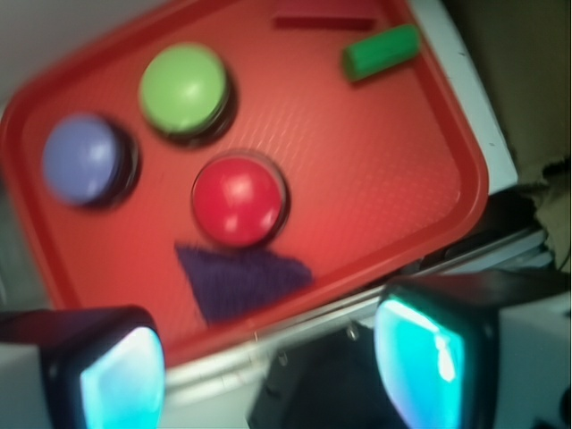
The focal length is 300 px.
the flat red block located at (323, 14) depth estimate ... 256 mm.
the green button located at (183, 88) depth estimate ... 241 mm.
camera depth of the blue-lavender button located at (83, 160) ... 248 mm.
the dark blue cloth located at (239, 280) range from camera ... 253 mm.
the red tray located at (393, 179) depth from viewpoint ... 263 mm.
the red button located at (237, 199) z-depth ... 236 mm.
the spot at (414, 88) depth (from camera) ... 265 mm.
